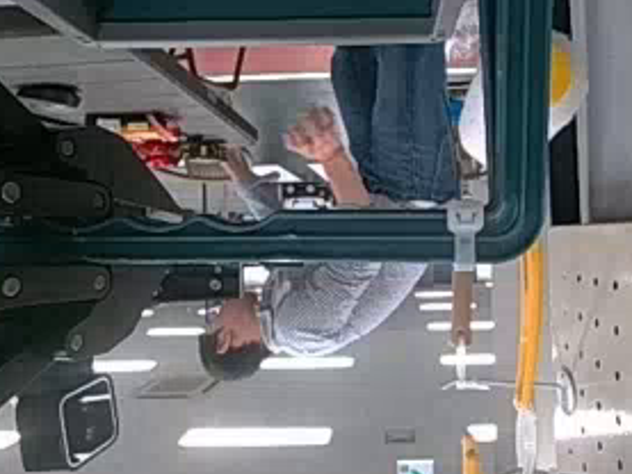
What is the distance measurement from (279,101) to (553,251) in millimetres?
3833

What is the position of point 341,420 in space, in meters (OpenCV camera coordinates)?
(0.201, 1.414, 3.796)

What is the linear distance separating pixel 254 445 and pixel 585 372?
3.761 m

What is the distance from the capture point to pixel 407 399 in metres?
3.787

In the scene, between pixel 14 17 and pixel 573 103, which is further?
pixel 14 17

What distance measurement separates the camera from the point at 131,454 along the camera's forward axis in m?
3.753

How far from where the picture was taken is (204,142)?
4.235ft

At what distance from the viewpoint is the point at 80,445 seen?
0.307 meters

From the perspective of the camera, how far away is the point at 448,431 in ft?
11.244

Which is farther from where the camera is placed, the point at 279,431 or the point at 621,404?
the point at 279,431

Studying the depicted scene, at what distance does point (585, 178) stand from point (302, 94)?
3.773 meters

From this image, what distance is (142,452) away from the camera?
3.762m

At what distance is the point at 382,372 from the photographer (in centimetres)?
403.0

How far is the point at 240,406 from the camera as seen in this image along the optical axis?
13.204 feet

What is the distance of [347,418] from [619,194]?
12.242 ft

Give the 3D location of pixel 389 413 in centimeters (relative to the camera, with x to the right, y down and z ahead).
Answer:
(56.4, 135.7, 373.6)

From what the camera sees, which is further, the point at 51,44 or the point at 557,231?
the point at 51,44

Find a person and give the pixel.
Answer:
[341,304]
